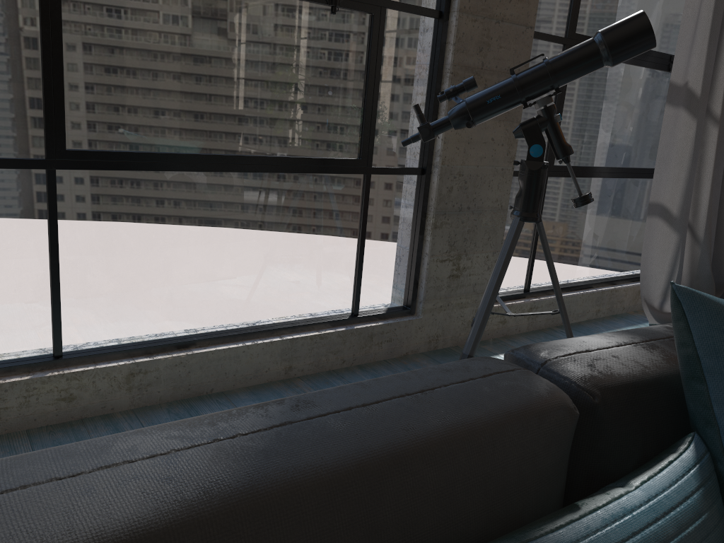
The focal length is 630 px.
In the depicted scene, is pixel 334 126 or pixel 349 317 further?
pixel 349 317

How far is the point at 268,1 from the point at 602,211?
7.32 feet

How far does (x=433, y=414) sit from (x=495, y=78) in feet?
7.17

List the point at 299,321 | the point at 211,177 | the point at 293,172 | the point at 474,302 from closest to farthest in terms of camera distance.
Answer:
the point at 211,177 → the point at 293,172 → the point at 299,321 → the point at 474,302

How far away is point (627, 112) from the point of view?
3382 mm

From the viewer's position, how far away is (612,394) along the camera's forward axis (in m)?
0.97

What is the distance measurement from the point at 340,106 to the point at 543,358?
1573mm

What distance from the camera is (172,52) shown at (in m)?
1.97

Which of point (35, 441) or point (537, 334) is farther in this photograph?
point (537, 334)

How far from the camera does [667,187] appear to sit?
3.42m

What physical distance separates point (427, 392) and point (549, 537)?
0.23m

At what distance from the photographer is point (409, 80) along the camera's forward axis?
2.51 metres

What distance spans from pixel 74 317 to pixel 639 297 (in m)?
3.17

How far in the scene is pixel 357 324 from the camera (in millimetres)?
2639

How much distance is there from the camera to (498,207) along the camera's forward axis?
9.48 ft

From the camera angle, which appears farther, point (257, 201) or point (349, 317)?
point (349, 317)

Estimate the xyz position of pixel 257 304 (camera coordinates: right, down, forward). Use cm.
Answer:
(-40, 12, 238)

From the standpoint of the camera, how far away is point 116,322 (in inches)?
82.1

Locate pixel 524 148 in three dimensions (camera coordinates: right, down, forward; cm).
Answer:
(77, -59, 299)

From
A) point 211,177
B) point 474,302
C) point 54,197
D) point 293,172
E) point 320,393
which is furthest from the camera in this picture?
point 474,302

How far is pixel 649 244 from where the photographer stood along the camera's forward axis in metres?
3.49

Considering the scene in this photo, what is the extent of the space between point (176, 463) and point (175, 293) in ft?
5.29

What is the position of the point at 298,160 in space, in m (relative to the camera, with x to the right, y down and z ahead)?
(-0.23, -0.41, 2.31)
